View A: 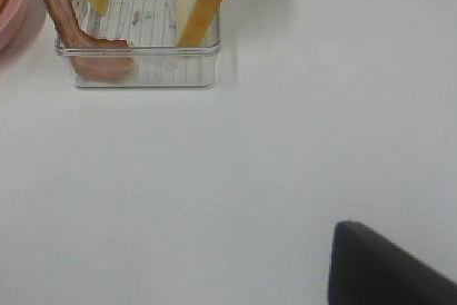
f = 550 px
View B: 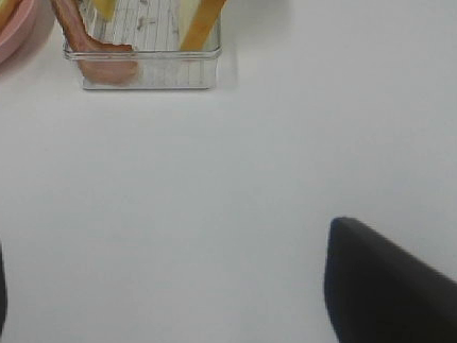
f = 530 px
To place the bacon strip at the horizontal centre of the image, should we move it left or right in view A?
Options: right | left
right
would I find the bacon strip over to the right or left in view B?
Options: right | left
left
